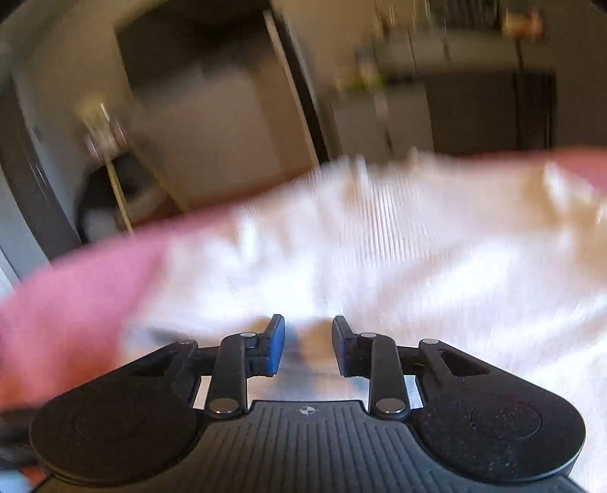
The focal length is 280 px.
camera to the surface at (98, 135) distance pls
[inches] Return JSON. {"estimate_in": 48.2}
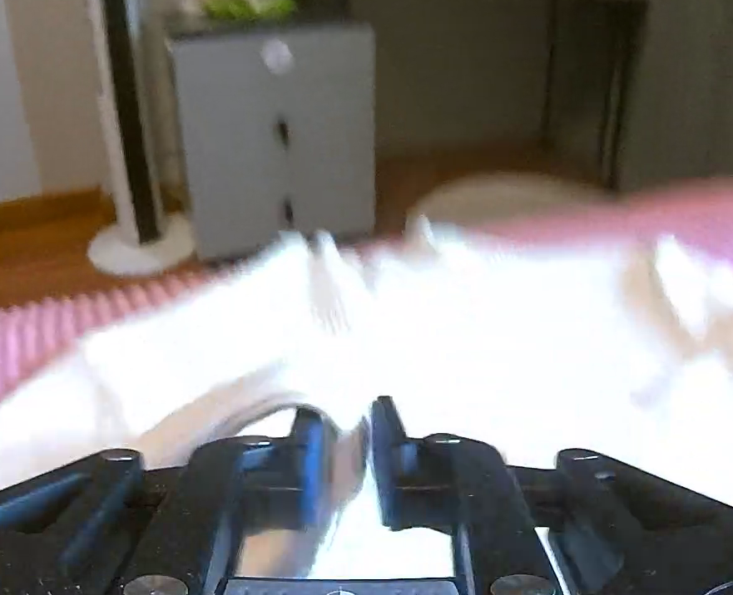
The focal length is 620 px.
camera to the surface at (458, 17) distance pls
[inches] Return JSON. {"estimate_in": 62.7}
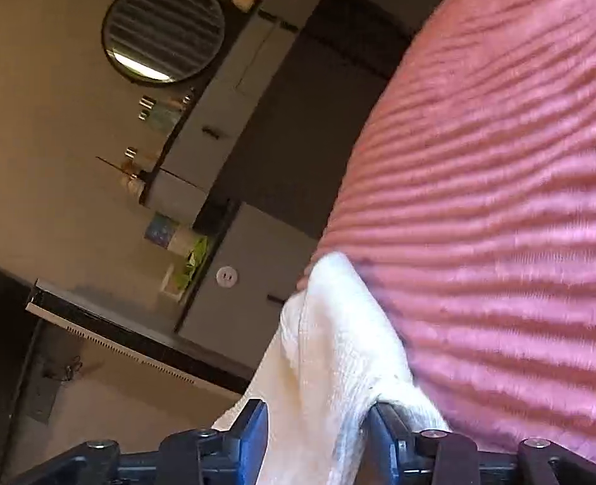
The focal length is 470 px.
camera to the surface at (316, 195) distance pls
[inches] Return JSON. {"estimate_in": 66.8}
